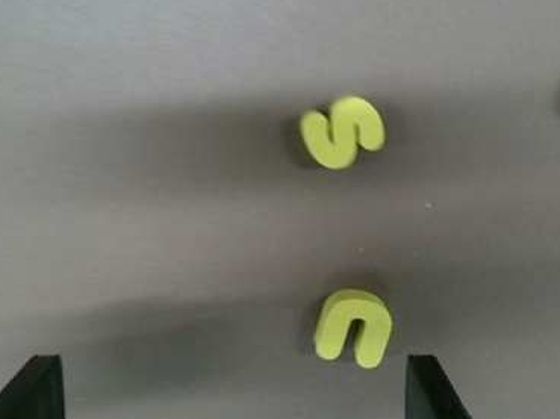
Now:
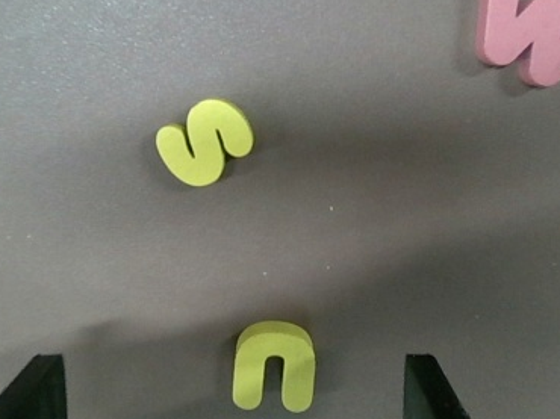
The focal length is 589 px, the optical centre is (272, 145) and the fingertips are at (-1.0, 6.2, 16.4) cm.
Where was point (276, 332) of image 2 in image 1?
[363, 299]
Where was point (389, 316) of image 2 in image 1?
[456, 303]
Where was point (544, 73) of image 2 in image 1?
out of view
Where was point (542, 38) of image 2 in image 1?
out of view
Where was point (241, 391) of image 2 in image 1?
[324, 343]
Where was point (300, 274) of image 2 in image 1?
[390, 255]
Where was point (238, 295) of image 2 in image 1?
[334, 263]
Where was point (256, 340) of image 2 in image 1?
[345, 304]
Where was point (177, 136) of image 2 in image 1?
[321, 122]
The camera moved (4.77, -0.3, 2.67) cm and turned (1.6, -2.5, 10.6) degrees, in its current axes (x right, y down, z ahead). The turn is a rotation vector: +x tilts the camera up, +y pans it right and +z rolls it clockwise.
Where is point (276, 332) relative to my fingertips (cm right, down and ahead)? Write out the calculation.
Same point in image 1: (363, 299)
Lens distortion: small
Without the rotation = (363, 299) rotated by (-1.6, 2.5, -10.6) degrees = (419, 296)
Disparity in x = 419 - 276 = 143 px
Pixels from centre = 419 - 272 = 147 px
Depth = (focal length · move right - pixels from centre · move ahead) / disparity = (589 · 4.77 - 147 · 2.67) / 143 = (2809.53 - 392.49) / 143 = 2417.04 / 143 = 16.9 cm
Right of the camera = (x - centre x) · depth / focal length = (276 - 272) · 16.9 / 589 = 0.1 cm
Down from the camera = (y - centre y) · depth / focal length = (332 - 145) · 16.9 / 589 = 5.4 cm
From the fingertips = (right, down, depth) - fingertips = (0.1, 5.4, 16.9) - (-1.0, 6.2, 16.4) = (1.1, -0.8, 0.5) cm
Would the fingertips close on that exact spot? maybe
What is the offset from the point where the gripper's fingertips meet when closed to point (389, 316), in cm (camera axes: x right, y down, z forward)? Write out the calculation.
Same point in image 1: (456, 303)
Lens distortion: small
Without the rotation = (456, 303) rotated by (-1.6, 2.5, -10.6) degrees = (514, 283)
Disparity in x = 514 - 389 = 125 px
Pixels from centre = 514 - 272 = 242 px
Depth = (focal length · move right - pixels from centre · move ahead) / disparity = (589 · 4.77 - 242 · 2.67) / 125 = (2809.53 - 646.14) / 125 = 2163.39 / 125 = 17.3 cm
Right of the camera = (x - centre x) · depth / focal length = (389 - 272) · 17.3 / 589 = 3.4 cm
Down from the camera = (y - centre y) · depth / focal length = (316 - 145) · 17.3 / 589 = 5.0 cm
From the fingertips = (right, down, depth) - fingertips = (3.4, 5.0, 17.3) - (-1.0, 6.2, 16.4) = (4.4, -1.2, 0.9) cm
Would the fingertips close on that exact spot? maybe
